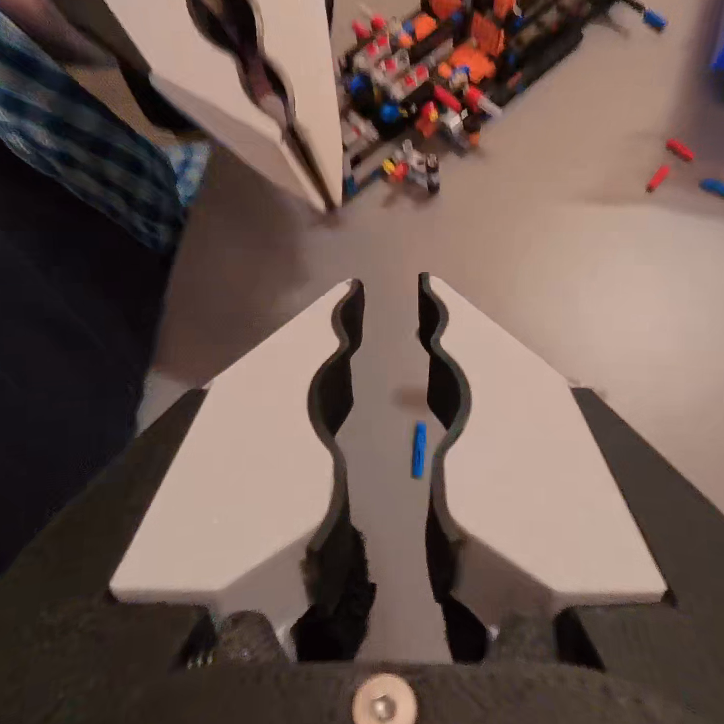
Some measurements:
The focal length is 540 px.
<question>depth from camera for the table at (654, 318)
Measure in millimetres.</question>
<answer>256 mm.</answer>
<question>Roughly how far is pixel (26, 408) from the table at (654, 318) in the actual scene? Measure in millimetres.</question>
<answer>288 mm.</answer>
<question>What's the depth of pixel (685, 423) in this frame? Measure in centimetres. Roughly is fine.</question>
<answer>24 cm.</answer>
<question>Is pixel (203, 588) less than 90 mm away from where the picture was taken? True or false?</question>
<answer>True.</answer>
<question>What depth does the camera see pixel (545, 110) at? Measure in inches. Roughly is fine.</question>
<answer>12 in.</answer>
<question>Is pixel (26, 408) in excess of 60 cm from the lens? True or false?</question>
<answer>False.</answer>
